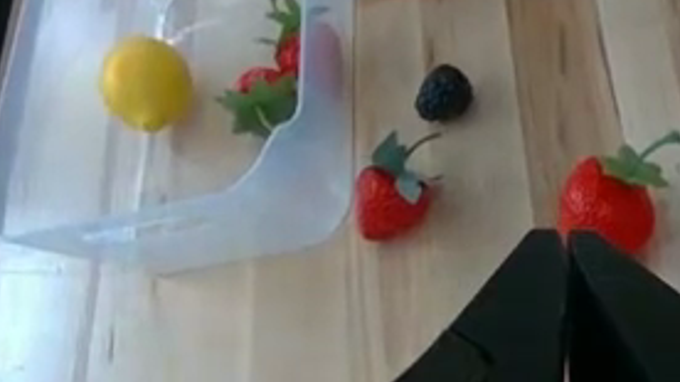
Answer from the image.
The camera sees pixel 388,163 at a depth of 34.8 cm.
The camera sees pixel 121,154 at a depth of 44.1 cm.
The camera sees pixel 370,178 at a depth of 34.4 cm.
